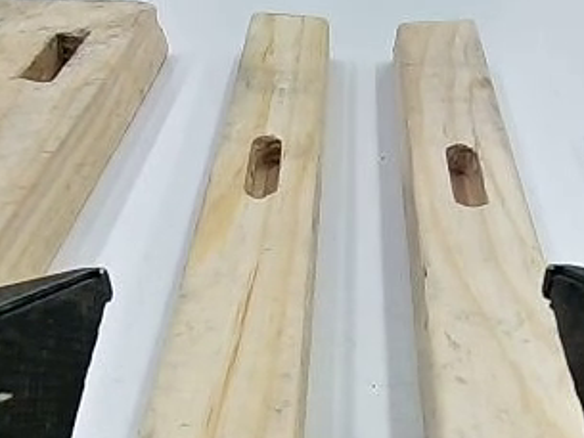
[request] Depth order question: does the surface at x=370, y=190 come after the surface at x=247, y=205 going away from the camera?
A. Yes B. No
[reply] A
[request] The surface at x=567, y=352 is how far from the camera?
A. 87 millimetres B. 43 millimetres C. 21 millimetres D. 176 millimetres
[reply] A
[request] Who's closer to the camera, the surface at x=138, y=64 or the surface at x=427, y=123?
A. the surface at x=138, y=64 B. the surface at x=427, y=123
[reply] B
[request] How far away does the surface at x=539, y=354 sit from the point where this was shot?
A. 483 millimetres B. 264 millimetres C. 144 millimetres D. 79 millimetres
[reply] C
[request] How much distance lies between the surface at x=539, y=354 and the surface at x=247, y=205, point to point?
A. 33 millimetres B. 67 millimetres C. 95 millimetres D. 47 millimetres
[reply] C
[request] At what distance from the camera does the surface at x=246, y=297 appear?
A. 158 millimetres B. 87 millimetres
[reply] A
